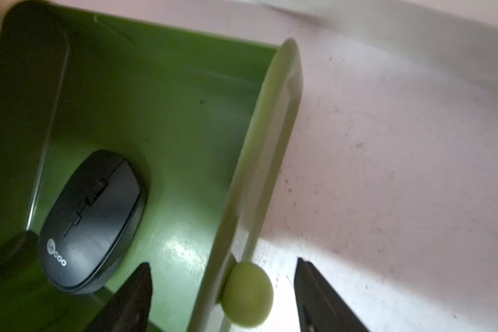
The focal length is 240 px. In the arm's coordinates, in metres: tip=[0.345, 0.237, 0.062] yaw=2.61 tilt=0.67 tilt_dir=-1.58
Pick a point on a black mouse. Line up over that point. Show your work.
Black mouse: pixel (94, 215)
Going straight down, the gripper lands at: (231, 272)
Error right in the picture ≈ -0.115 m
Error up in the picture ≈ 0.007 m
Picture right, in the arm's axes = (cos(yaw), sin(yaw)) = (cos(2.61), sin(2.61)) = (-0.862, 0.507)
Picture up, in the arm's axes = (-sin(yaw), cos(yaw)) = (-0.507, -0.862)
Move = error right × picture right + error up × picture up = -0.115 × (-0.862, 0.507) + 0.007 × (-0.507, -0.862) = (0.096, -0.064) m
New position = tip + move = (0.345, 0.237) + (0.096, -0.064) = (0.441, 0.173) m
Length of the move = √(0.096² + (-0.064)²) = 0.115 m
Already lined up (within 0.02 m)? 0.115 ≥ 0.02, so no
